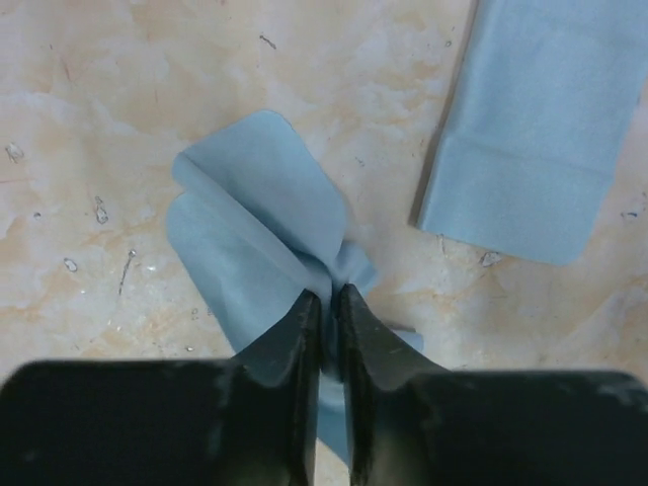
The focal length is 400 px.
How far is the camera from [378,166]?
152 mm

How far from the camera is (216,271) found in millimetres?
154

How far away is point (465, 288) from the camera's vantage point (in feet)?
0.522

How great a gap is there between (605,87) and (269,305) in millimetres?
152

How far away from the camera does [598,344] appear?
16.3 centimetres

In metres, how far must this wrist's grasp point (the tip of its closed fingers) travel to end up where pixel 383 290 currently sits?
0.023

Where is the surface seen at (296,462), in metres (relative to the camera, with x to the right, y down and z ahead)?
(-0.006, 0.039, 0.070)

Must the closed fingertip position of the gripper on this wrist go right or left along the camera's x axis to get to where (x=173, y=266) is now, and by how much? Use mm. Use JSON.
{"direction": "left", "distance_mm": 63}

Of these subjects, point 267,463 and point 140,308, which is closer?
point 267,463

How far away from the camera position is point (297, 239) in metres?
0.152

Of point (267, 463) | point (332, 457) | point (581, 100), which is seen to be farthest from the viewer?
point (332, 457)

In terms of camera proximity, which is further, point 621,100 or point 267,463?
point 621,100

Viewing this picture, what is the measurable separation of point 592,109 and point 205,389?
0.562ft

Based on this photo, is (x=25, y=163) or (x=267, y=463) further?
(x=25, y=163)

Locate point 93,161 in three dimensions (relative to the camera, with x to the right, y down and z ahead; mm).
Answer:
(-90, -31, 150)

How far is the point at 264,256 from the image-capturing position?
15.1 centimetres

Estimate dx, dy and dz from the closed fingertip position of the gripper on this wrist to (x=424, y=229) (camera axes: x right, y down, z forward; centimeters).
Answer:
(3.6, -2.5, 0.3)

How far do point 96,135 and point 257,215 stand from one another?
68 millimetres

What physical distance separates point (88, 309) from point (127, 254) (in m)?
0.028

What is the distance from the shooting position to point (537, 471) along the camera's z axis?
2.9 centimetres

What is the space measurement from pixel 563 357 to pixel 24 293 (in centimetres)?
22.2

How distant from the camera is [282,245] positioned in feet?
0.488

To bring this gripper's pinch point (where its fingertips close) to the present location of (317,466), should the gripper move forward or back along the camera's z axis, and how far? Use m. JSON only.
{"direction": "forward", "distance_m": 0.020}

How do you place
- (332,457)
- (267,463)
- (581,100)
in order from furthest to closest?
1. (332,457)
2. (581,100)
3. (267,463)

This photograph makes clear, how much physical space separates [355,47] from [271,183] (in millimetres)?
59

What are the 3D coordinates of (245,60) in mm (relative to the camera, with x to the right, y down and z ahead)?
(-31, -68, 146)

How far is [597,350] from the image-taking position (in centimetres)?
16.4
